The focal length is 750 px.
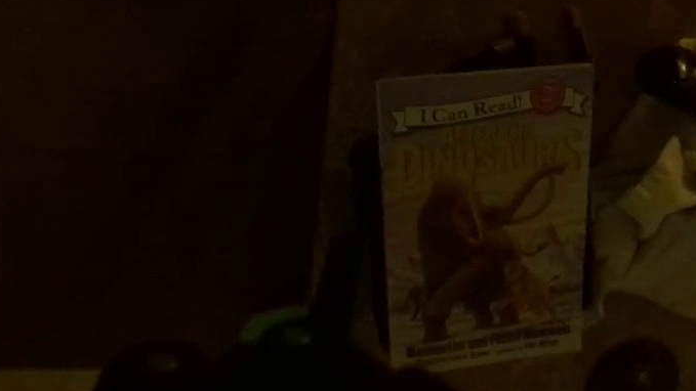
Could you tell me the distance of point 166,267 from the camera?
117.2 centimetres

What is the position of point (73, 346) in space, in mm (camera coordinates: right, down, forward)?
(-411, 227, 1206)

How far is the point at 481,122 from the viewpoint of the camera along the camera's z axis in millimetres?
502

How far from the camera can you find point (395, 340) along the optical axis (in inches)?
21.90

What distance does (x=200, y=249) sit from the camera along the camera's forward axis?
3.828 feet

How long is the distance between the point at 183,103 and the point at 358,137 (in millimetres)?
590

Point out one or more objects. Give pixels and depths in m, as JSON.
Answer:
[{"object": "book", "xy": [489, 217], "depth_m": 0.530}, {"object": "dark round-based holder", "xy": [632, 380], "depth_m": 0.660}]

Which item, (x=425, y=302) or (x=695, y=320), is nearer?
(x=425, y=302)

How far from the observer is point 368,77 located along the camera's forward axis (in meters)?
0.520

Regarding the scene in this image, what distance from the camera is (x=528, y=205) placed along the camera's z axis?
1.743 feet

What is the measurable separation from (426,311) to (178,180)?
25.78 inches

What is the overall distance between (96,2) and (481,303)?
714mm

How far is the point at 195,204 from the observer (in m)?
1.139

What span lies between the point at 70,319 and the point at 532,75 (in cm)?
91.8

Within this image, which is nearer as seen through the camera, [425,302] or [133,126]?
[425,302]

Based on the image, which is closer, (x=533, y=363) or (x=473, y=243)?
(x=473, y=243)

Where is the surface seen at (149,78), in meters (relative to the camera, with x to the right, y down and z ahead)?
(-0.269, -0.162, 1.063)

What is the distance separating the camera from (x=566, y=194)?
1.747 ft
